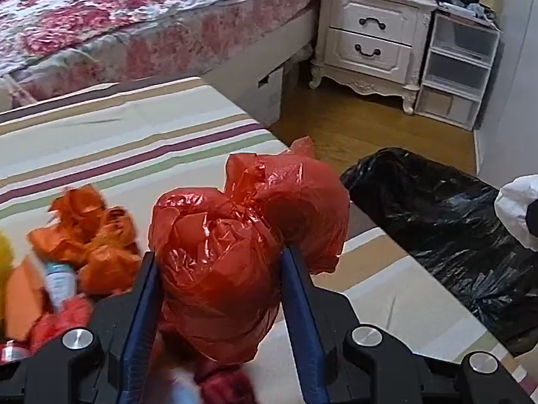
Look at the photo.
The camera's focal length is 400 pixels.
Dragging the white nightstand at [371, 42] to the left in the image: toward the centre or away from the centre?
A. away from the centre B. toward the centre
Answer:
B.
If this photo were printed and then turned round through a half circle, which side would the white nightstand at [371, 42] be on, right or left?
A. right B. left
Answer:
B.
